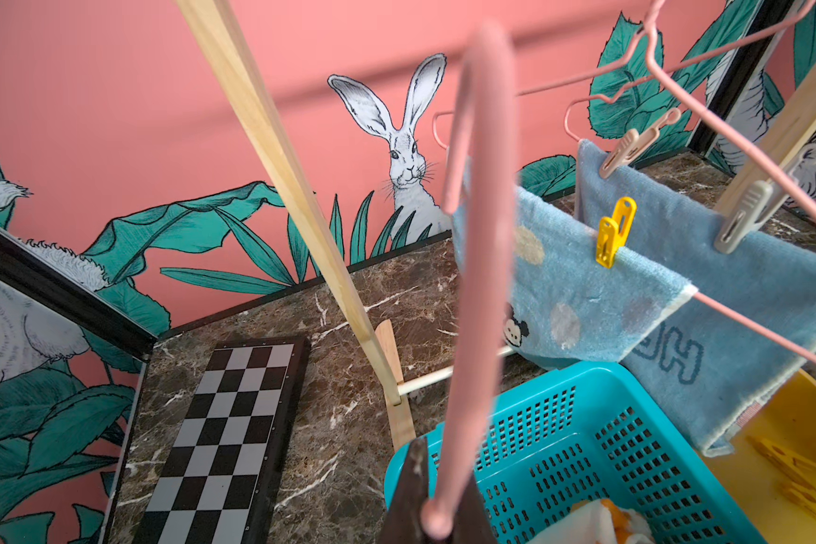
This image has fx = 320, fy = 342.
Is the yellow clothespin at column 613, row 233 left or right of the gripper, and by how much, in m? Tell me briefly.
Estimate: 0.13 m right.
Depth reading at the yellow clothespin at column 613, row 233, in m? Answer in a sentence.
That's 0.21 m.
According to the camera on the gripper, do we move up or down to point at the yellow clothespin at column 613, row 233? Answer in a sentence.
Nudge it up.
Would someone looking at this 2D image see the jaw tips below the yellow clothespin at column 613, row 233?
Yes.
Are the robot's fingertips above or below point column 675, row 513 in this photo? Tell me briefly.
The robot's fingertips appear above point column 675, row 513 in the photo.
